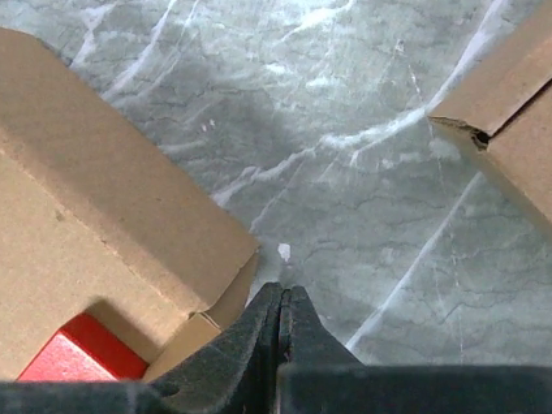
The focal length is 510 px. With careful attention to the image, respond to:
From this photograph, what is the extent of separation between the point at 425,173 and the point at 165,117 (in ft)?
0.251

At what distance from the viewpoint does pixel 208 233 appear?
0.131m

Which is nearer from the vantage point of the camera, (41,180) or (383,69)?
(41,180)

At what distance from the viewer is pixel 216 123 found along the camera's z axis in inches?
5.92

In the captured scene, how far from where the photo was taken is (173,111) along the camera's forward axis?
15.2 centimetres

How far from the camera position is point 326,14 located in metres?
0.139

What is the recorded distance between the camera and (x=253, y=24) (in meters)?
0.143

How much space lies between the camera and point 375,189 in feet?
0.479

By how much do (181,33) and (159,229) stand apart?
6.3 cm

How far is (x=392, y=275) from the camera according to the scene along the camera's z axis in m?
0.150

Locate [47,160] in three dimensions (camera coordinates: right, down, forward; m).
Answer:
(-0.045, -0.009, 0.105)

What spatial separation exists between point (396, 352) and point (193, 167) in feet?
0.274

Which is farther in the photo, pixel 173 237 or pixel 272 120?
pixel 272 120

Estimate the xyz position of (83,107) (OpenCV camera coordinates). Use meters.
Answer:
(-0.050, -0.026, 0.138)

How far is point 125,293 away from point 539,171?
126 millimetres

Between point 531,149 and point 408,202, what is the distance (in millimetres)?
66

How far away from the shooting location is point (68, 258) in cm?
16.4

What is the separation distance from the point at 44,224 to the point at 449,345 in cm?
13.0

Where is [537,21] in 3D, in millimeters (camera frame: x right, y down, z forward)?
(62, -44, 120)

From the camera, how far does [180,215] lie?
12.7 cm
